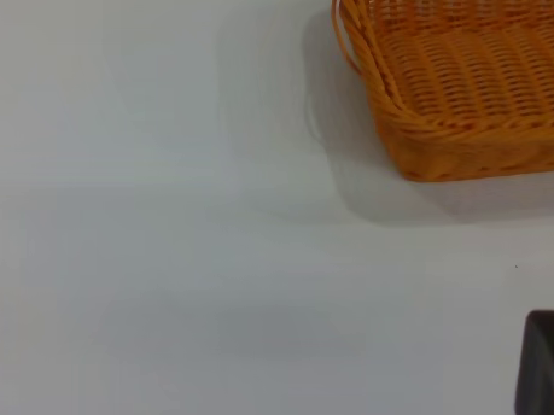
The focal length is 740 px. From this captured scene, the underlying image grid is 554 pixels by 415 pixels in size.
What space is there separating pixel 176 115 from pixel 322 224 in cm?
12.4

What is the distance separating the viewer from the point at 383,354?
1.269ft

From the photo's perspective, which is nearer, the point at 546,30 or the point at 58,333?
the point at 58,333

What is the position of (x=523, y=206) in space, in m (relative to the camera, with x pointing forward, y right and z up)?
(0.435, 0.146, 0.000)

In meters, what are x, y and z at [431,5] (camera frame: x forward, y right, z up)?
(0.528, 0.111, 0.145)

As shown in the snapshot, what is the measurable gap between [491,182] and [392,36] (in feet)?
0.469

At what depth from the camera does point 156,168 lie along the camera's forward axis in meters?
0.452

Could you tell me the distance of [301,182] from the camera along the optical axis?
0.446m

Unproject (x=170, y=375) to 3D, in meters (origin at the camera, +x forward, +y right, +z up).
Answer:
(0.379, -0.054, -0.085)

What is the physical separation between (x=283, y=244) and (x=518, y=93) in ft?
0.656

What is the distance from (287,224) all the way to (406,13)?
0.652 feet

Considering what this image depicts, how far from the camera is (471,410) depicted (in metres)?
0.370

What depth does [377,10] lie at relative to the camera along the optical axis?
525mm

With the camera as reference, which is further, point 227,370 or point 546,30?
point 546,30

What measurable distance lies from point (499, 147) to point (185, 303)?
19.7 cm

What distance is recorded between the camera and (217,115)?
477 millimetres

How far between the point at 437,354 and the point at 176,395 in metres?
0.136

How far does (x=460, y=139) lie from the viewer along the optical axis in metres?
0.407

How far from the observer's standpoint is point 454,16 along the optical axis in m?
0.534

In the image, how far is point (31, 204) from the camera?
43.7 cm

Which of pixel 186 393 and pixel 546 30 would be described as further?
pixel 546 30
